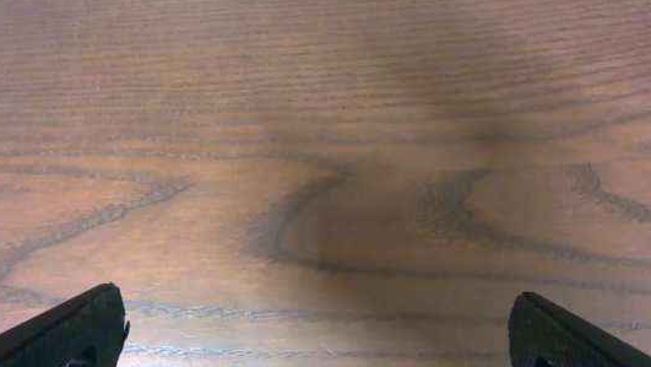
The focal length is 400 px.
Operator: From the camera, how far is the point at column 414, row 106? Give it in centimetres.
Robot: I'd estimate 22.2 centimetres.
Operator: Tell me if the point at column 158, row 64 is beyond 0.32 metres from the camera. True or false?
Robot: False.
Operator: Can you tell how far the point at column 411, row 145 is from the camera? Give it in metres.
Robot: Close to 0.215 metres.
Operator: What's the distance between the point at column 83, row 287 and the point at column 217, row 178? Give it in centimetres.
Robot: Roughly 8.3 centimetres.
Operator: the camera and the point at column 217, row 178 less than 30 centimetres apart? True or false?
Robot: True.
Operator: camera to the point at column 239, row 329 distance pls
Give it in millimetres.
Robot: Estimated at 187 millimetres.
